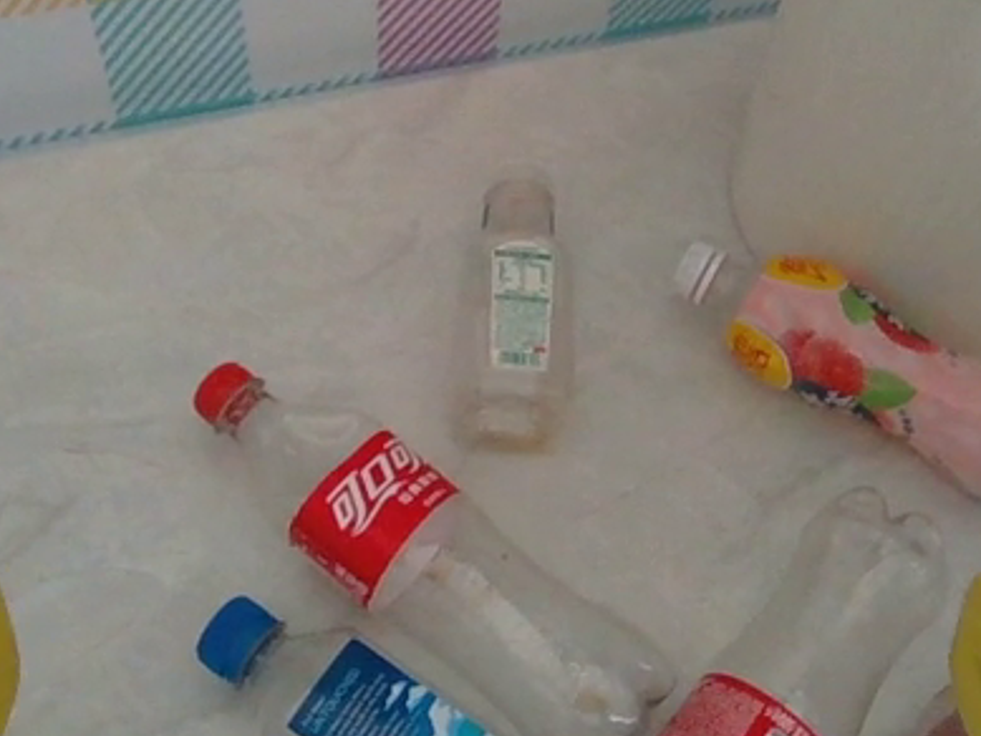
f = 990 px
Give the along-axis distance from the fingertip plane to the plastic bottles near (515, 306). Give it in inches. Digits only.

13.9

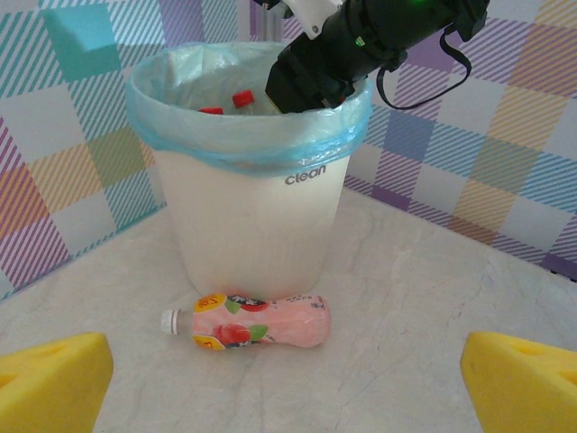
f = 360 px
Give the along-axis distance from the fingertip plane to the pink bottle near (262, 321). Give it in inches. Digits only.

10.3

